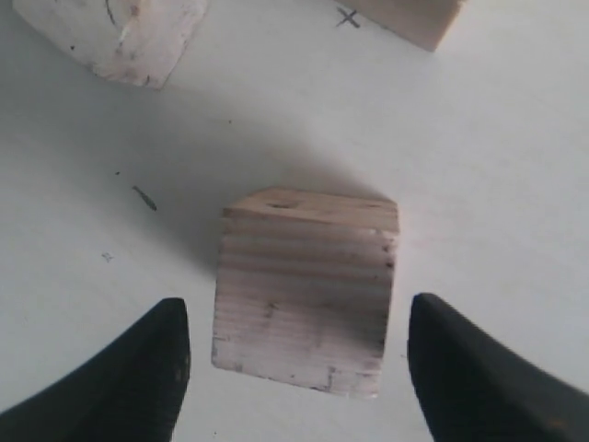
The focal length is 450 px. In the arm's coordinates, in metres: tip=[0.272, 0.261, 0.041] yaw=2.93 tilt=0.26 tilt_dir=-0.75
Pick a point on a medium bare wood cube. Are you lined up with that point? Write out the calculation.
Medium bare wood cube: at (304, 295)
Where the gripper would land: (304, 315)
Offset right in the image ~ 0.000 m
Offset up in the image ~ 0.006 m
Image right, in the arm's axes = (cos(yaw), sin(yaw)) = (cos(2.93), sin(2.93)) = (-0.978, 0.210)
Image up, in the arm's axes = (-sin(yaw), cos(yaw)) = (-0.210, -0.978)
Move = offset right * image right + offset up * image up = 0.000 * (-0.978, 0.210) + 0.006 * (-0.210, -0.978) = (-0.001, -0.006) m
Target = tip + move = (0.272, 0.261) + (-0.001, -0.006) = (0.271, 0.255) m
Length of the move = sqrt((-0.001)**2 + (-0.006)**2) = 0.006 m
Lined up (within 0.02 m)? 0.006 < 0.02, so yes
